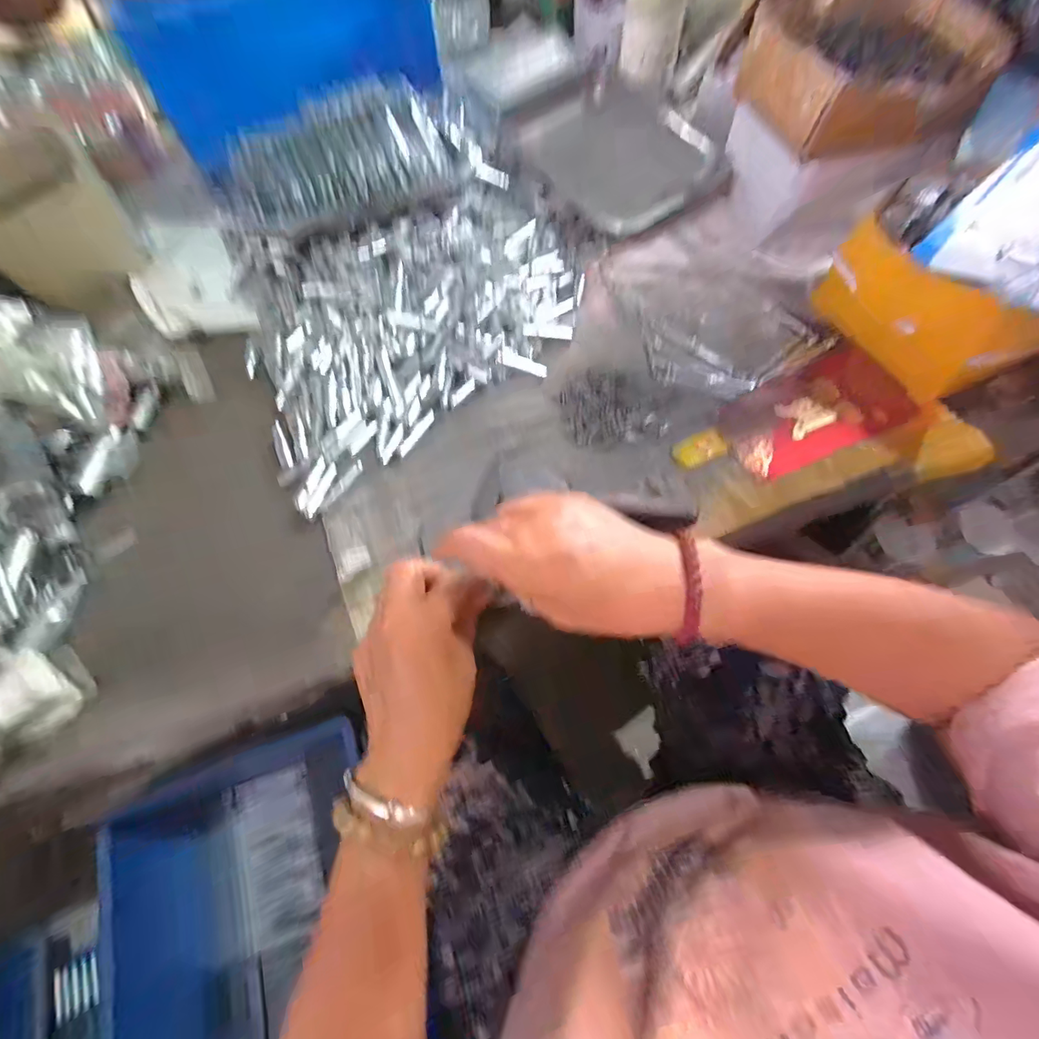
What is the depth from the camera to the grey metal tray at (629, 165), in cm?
57.6
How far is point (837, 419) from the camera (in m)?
0.419
